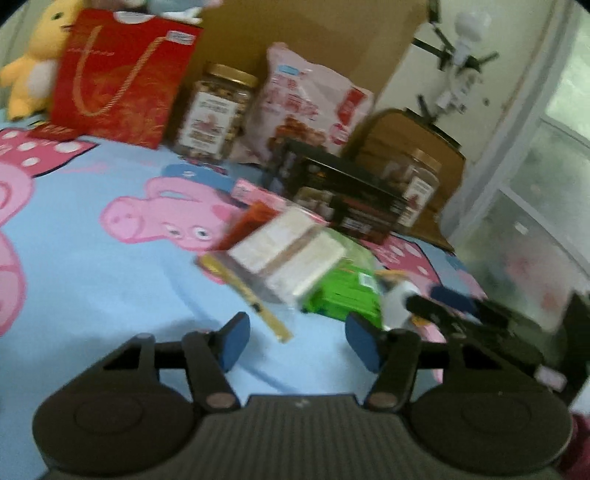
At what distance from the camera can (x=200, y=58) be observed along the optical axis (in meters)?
0.374

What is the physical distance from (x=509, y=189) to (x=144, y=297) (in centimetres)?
83.9

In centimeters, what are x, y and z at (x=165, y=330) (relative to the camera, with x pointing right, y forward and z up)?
(-8.7, 15.3, -4.8)

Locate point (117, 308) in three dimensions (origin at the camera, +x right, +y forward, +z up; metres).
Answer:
(-0.119, 0.145, -0.035)

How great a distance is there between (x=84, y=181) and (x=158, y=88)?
0.581 ft

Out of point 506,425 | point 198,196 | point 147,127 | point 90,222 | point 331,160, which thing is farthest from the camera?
point 331,160

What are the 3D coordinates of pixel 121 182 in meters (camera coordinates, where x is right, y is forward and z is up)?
(-0.194, 0.242, 0.077)

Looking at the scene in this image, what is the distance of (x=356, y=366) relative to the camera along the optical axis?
0.208 metres

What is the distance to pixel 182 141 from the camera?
0.362 meters

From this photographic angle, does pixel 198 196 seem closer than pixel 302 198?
Yes

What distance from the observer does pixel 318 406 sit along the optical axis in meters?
0.058

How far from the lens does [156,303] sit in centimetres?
16.5

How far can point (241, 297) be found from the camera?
0.684 feet

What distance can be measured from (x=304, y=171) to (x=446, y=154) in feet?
1.693

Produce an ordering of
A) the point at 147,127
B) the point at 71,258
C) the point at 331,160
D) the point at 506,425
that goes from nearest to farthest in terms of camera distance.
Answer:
the point at 506,425 → the point at 71,258 → the point at 147,127 → the point at 331,160

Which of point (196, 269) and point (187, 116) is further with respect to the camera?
point (187, 116)

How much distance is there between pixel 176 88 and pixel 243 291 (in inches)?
12.05

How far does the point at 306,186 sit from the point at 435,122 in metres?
0.479

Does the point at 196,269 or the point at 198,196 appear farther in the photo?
the point at 198,196

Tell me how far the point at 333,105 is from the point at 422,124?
0.252 meters

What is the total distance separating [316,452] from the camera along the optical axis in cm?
4.3

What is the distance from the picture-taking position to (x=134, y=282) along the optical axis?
0.166 meters

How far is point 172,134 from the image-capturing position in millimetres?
400
